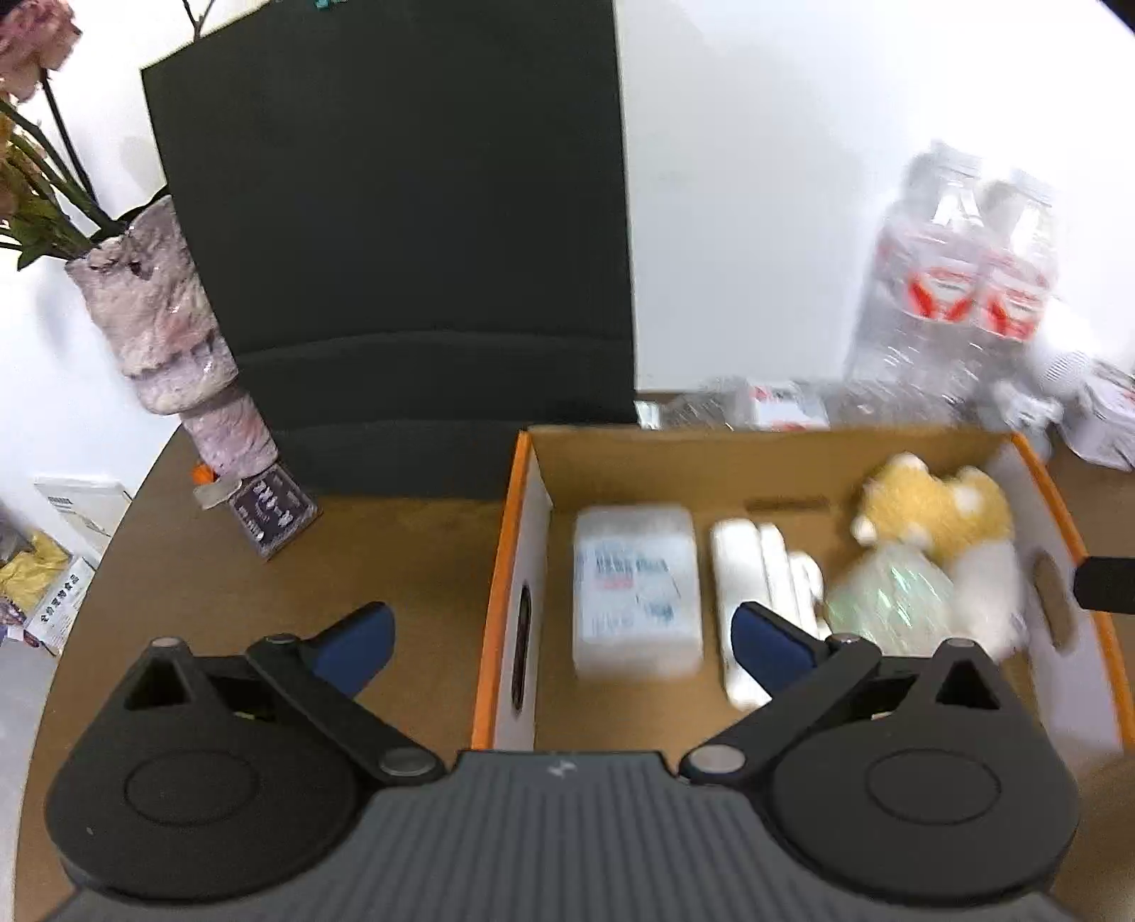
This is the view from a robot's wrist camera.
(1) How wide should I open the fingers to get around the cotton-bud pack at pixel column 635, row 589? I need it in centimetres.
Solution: Around 6.2 cm
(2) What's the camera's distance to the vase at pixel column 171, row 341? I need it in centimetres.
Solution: Around 27.9 cm
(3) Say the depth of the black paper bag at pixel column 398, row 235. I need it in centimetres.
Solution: Around 22.7 cm
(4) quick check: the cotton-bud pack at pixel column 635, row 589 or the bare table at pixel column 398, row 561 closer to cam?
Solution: The cotton-bud pack
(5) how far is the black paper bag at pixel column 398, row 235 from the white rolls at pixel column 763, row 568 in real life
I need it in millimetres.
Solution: Around 251 mm
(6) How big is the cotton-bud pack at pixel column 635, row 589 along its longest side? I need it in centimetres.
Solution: Around 9.3 cm
